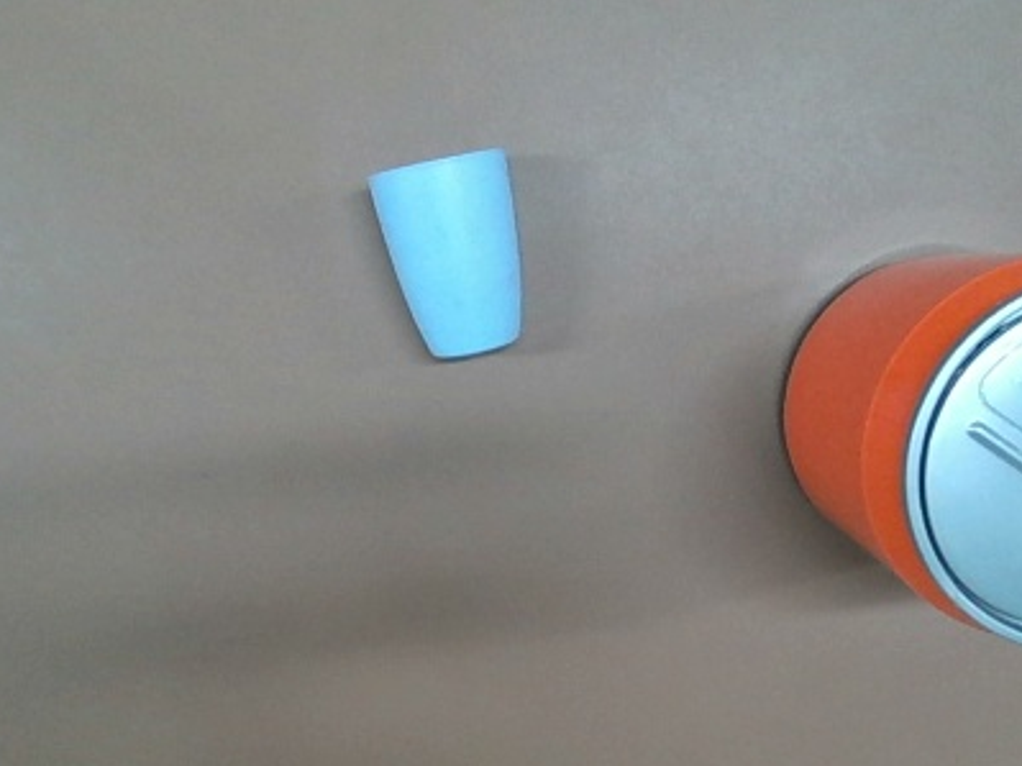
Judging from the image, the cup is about 11 cm long.
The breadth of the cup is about 7 cm.
